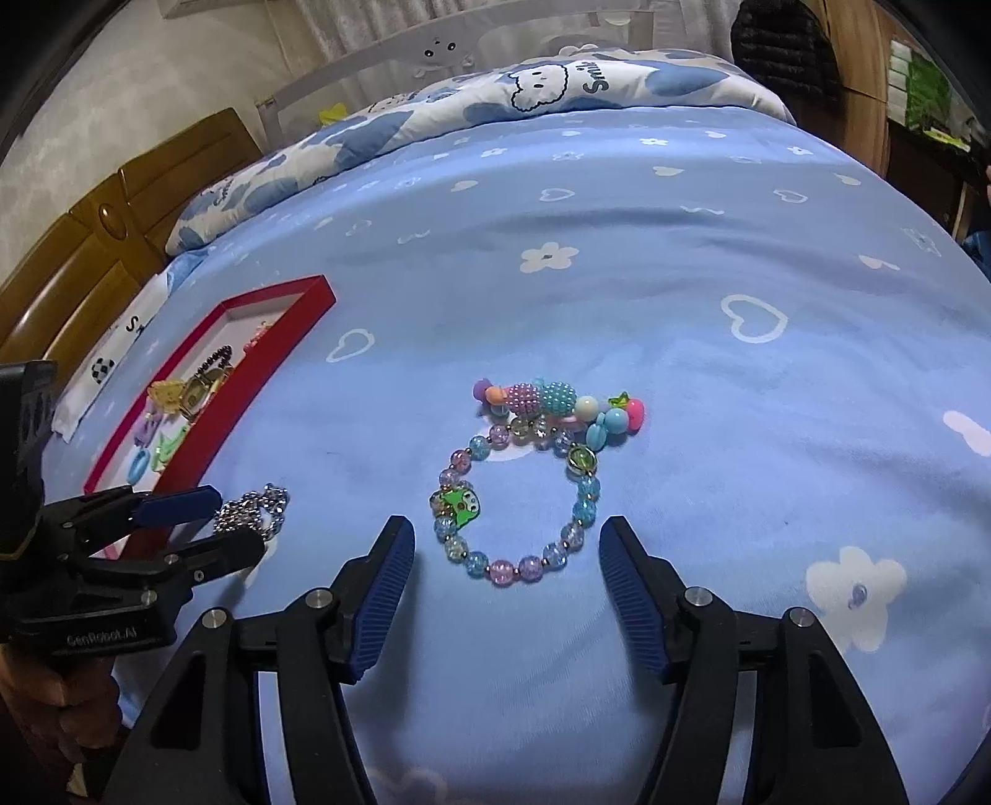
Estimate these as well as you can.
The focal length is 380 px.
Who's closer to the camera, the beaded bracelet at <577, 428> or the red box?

the beaded bracelet

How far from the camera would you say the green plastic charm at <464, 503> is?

13.8 cm

